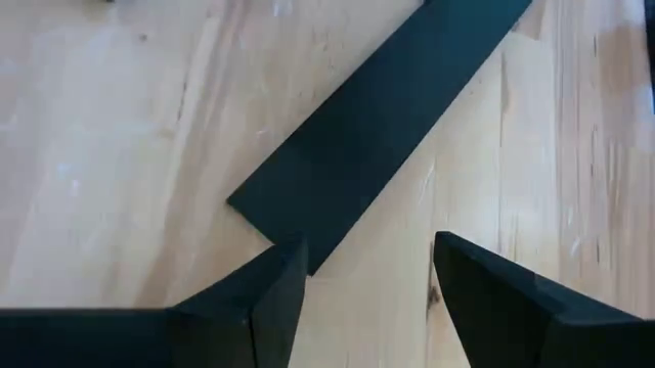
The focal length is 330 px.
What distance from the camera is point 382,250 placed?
0.537ft

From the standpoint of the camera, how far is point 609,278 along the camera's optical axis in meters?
0.21

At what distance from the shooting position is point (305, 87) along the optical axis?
16.8 centimetres

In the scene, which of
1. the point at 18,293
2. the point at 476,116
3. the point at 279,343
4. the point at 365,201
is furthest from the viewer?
the point at 476,116

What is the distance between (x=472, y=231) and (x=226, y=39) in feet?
0.54

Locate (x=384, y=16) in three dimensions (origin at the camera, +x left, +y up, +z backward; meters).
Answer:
(-0.032, 0.101, -0.195)

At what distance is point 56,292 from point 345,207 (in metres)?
0.12

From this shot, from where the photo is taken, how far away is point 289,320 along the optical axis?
0.08 m

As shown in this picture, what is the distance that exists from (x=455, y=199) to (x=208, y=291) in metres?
0.15

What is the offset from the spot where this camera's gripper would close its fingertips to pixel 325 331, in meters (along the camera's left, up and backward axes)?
(0.012, -0.045, -0.037)

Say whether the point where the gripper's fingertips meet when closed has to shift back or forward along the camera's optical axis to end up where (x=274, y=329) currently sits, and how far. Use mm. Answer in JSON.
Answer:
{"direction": "back", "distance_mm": 41}

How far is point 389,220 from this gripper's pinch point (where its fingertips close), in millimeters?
62

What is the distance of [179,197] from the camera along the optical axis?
0.454 feet

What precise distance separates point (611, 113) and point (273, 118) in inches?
10.13

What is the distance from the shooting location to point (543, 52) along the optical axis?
0.778ft

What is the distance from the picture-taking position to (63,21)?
137mm

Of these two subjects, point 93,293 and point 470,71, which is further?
point 470,71

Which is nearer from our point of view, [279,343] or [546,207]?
[279,343]

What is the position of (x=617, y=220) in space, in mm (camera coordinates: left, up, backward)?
(-198, -23, -225)

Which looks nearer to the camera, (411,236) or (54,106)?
(54,106)

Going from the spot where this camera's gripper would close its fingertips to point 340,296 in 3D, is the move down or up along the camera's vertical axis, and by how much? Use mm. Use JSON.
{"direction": "down", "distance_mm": 31}

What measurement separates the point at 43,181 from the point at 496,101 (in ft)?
0.78

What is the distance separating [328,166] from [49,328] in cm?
13.3

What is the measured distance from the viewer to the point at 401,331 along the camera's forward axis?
15.9cm

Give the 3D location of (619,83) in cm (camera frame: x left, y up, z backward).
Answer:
(-23.0, 8.3, -26.0)

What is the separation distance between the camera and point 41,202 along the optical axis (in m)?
0.12

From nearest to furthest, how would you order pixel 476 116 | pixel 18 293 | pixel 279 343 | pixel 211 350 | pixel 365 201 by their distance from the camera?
pixel 211 350 → pixel 279 343 → pixel 18 293 → pixel 365 201 → pixel 476 116
